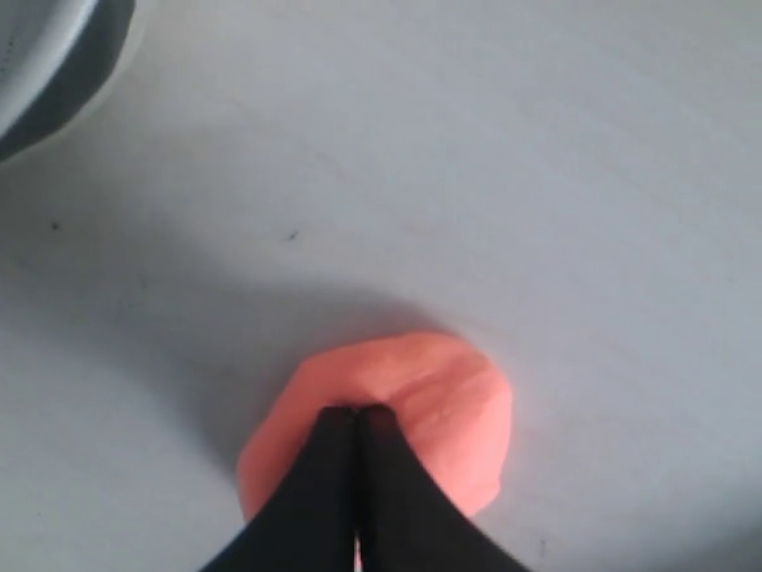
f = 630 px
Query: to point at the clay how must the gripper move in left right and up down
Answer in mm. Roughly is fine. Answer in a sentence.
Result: I'd say 16 millimeters to the right and 14 millimeters up.
